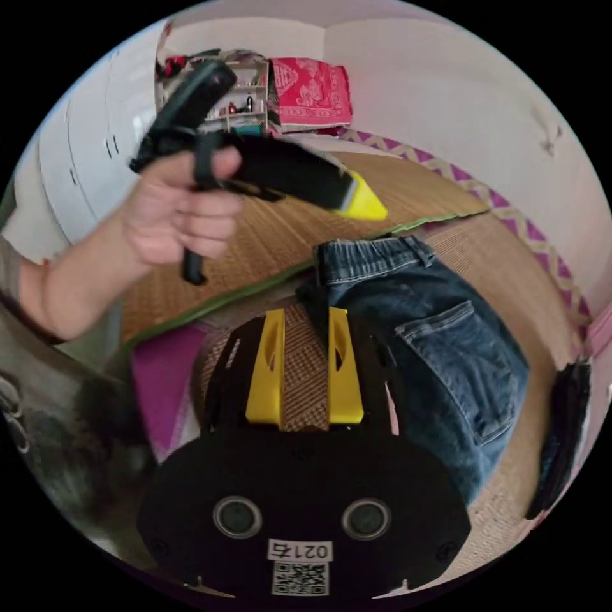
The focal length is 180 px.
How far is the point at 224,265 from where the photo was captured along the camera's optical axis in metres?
0.361

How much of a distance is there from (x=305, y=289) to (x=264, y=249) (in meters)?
0.150

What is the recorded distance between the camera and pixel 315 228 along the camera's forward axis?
1.405ft

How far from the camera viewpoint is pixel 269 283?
0.339 m

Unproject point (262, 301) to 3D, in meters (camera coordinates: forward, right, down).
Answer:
(0.327, -0.087, -0.018)

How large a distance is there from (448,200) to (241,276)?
127.7cm

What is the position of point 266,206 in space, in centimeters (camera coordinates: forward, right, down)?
(49.1, -13.3, -32.2)

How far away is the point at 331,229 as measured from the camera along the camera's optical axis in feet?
1.405

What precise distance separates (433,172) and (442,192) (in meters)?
0.939

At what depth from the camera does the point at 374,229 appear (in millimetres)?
443

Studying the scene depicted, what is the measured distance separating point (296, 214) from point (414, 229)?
1.243 feet

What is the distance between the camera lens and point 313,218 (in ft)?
1.491

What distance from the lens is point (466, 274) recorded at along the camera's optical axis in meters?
0.417

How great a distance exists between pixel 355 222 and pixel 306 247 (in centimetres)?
17.7

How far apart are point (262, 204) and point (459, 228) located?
83.1 cm

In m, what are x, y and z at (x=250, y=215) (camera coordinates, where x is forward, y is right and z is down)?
(0.464, -0.169, -0.277)

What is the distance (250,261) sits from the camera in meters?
0.368

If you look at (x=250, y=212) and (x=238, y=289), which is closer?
(x=238, y=289)

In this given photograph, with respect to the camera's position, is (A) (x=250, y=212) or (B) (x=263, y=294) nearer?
(B) (x=263, y=294)

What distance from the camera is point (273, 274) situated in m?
0.350
